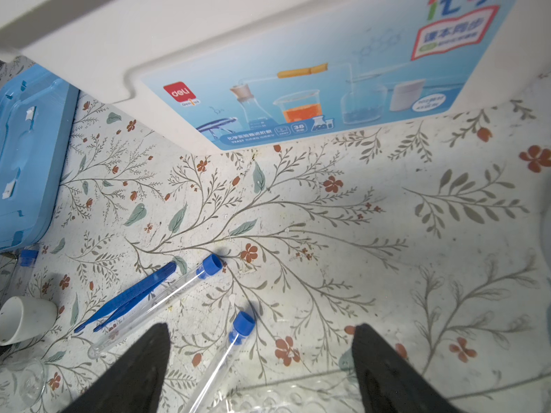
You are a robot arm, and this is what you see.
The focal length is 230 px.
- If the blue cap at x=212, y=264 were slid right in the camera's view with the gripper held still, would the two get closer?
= yes
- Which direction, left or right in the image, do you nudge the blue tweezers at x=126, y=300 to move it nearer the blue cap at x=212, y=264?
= right
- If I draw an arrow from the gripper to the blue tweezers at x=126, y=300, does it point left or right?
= left
